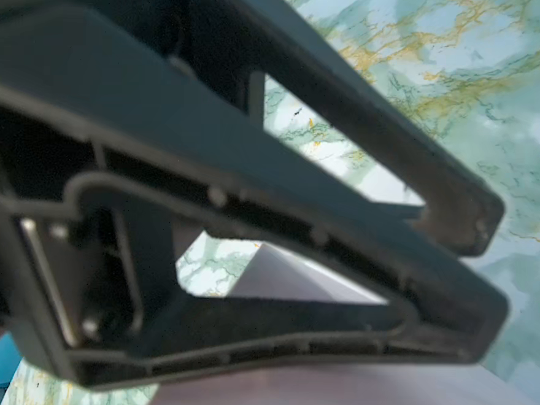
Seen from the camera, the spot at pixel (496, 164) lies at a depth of 8.5 inches.
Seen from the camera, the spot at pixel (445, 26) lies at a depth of 10.7 inches.
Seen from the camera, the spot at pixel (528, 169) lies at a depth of 8.0 inches.
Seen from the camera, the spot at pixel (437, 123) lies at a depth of 9.9 inches.
